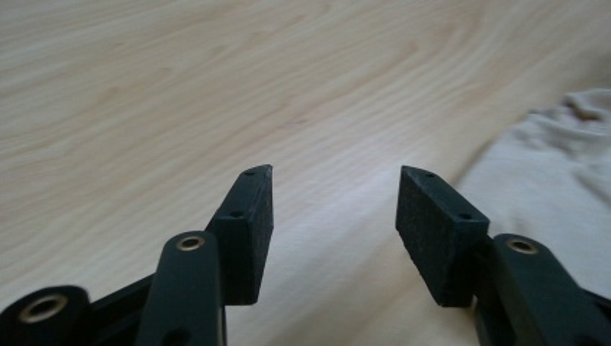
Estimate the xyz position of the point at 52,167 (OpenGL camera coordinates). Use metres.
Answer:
(-0.154, 0.003, -0.189)

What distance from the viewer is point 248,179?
9.4 cm

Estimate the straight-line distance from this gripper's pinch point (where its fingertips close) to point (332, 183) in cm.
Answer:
6.8

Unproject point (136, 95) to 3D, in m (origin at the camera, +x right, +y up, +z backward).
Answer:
(-0.125, 0.057, -0.230)

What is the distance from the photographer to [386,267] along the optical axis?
0.15m

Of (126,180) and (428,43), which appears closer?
(126,180)

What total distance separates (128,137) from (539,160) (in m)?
0.26

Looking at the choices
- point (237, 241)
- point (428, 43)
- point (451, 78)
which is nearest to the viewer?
point (237, 241)

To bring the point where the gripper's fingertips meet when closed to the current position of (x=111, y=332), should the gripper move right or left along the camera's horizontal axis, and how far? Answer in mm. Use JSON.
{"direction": "left", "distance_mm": 47}

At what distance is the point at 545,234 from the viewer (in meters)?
0.16

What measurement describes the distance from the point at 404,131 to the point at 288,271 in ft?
0.39

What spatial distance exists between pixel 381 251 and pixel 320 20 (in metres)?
0.23

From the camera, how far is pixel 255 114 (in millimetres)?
217

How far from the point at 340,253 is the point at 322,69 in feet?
0.50

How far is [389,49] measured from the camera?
0.26 metres

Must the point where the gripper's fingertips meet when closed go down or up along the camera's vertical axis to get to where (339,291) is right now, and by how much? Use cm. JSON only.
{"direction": "down", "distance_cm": 4.8}

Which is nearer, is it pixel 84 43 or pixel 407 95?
pixel 407 95

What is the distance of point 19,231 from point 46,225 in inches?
0.51

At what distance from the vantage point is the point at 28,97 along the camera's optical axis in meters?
0.23

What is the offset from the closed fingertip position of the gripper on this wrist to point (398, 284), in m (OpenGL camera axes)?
(0.034, -0.045, -0.034)

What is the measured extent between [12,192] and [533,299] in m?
0.24

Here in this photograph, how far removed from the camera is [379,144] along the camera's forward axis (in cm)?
19.9

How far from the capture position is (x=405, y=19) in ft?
0.96

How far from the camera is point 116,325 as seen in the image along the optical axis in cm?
6.1

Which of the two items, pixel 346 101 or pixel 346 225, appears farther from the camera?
pixel 346 101

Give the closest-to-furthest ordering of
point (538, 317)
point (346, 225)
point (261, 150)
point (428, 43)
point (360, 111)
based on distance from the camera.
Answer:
point (538, 317) → point (346, 225) → point (261, 150) → point (360, 111) → point (428, 43)

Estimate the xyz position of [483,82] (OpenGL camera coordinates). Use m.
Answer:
(0.135, 0.069, -0.236)
